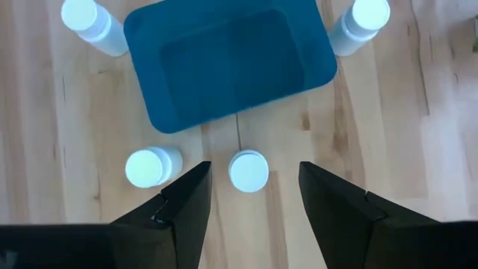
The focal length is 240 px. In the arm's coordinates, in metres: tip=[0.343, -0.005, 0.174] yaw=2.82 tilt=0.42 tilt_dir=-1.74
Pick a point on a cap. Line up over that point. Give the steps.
Cap: at (248, 165)
Going straight down, the gripper lands at: (257, 160)
Gap right in the picture ≈ -0.008 m
Gap up in the picture ≈ -0.005 m
Picture right, in the arm's axes = (cos(yaw), sin(yaw)) = (cos(2.82), sin(2.82)) = (-0.949, 0.316)
Picture up, in the arm's axes = (-sin(yaw), cos(yaw)) = (-0.316, -0.949)
Move = gap right * picture right + gap up * picture up = -0.008 * (-0.949, 0.316) + (-0.005) * (-0.316, -0.949) = (0.009, 0.002) m
Goal = tip + move = (0.343, -0.005) + (0.009, 0.002) = (0.352, -0.003) m
Length of the move = sqrt(0.009^2 + 0.002^2) = 0.009 m
Lined up before the move (within 0.02 m)? 0.009 < 0.02, so yes
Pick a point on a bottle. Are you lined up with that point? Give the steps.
Bottle: at (359, 25)
Going straight down, the gripper lands at: (257, 160)
Gap right in the picture ≈ 0.096 m
Gap up in the picture ≈ 0.127 m
Picture right, in the arm's axes = (cos(yaw), sin(yaw)) = (cos(2.82), sin(2.82)) = (-0.949, 0.316)
Picture up, in the arm's axes = (-sin(yaw), cos(yaw)) = (-0.316, -0.949)
Move = gap right * picture right + gap up * picture up = 0.096 * (-0.949, 0.316) + 0.127 * (-0.316, -0.949) = (-0.131, -0.090) m
Goal = tip + move = (0.343, -0.005) + (-0.131, -0.090) = (0.212, -0.095) m
Length of the move = sqrt((-0.131)^2 + (-0.090)^2) = 0.159 m
Lined up (within 0.02 m)? 0.159 >= 0.02, so no
